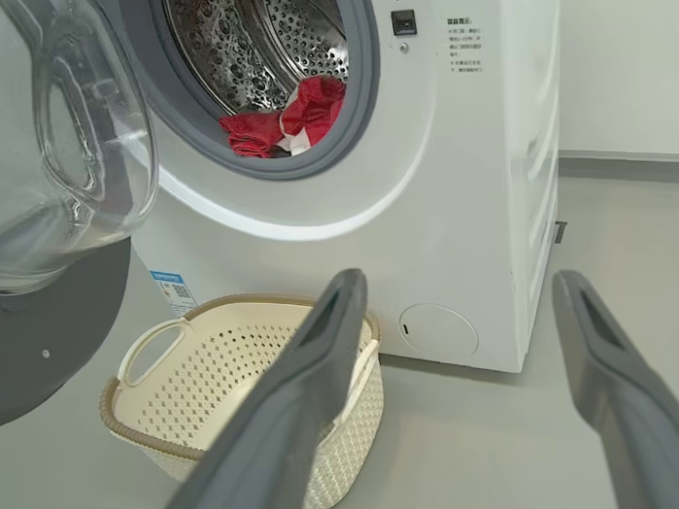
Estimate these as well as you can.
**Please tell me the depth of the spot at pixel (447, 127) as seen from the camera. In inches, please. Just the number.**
17.4

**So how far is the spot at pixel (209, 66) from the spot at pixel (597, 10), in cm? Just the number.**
68.9

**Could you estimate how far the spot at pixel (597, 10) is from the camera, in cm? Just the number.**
80.5

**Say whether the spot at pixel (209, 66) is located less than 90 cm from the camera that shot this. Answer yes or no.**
Yes

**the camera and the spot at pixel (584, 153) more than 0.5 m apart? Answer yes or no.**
Yes

